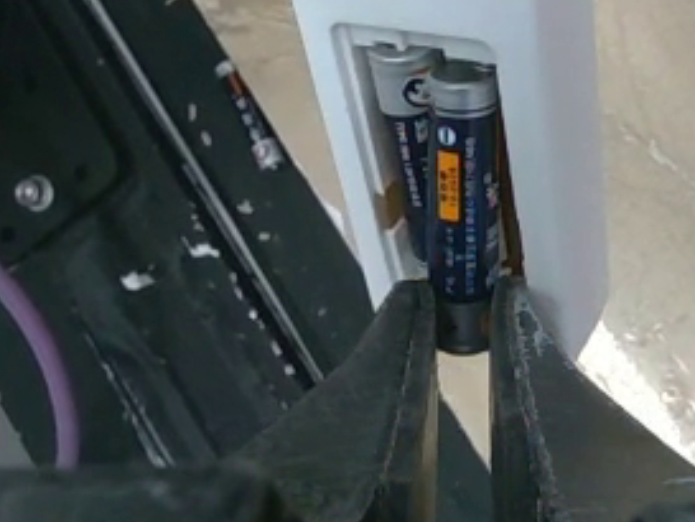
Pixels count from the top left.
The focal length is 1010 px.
Question: What's the range from the camera to the spot at pixel column 131, row 105? [cm]
Answer: 37.1 cm

Question: the depth at the spot at pixel column 670, row 156? [cm]
Answer: 30.0 cm

Question: How far is the spot at pixel column 375, row 161 to the spot at pixel column 90, row 327? [cm]
Answer: 26.3 cm

